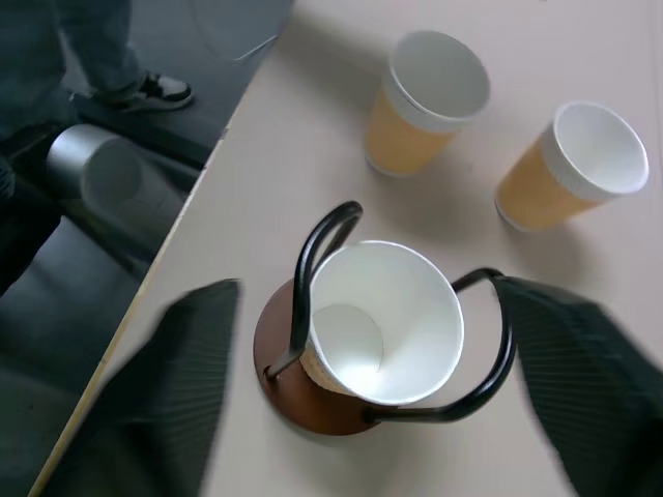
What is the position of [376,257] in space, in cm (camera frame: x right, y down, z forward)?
(2.5, 0.5, 20.4)

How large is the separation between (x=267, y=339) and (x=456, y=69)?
22.0 cm

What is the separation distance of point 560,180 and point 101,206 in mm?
403

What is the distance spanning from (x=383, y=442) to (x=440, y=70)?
24.9 cm

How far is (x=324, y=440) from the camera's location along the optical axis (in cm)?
24.4

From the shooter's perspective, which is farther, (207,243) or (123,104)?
(123,104)

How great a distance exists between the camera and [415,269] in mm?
202

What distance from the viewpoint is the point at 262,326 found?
0.255m

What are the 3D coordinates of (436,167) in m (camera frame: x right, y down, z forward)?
(0.091, -0.067, 0.338)

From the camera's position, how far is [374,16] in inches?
15.26

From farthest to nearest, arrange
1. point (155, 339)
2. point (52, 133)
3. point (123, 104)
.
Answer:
point (123, 104) → point (52, 133) → point (155, 339)

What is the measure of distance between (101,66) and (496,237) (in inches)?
41.27

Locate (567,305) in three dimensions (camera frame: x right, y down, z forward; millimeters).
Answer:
(46, 11, 78)

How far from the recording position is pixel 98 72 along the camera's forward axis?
1009mm

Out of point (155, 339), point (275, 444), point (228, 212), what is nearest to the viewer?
point (155, 339)

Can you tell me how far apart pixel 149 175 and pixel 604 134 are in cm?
41.9

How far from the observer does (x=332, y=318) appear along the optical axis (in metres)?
0.270

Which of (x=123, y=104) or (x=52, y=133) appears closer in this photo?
(x=52, y=133)

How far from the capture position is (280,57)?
1.130 feet

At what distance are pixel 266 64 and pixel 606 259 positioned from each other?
330 millimetres

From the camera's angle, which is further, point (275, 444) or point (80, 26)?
point (80, 26)

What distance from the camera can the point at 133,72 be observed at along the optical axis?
1.063 meters

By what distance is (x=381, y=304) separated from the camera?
0.251 metres
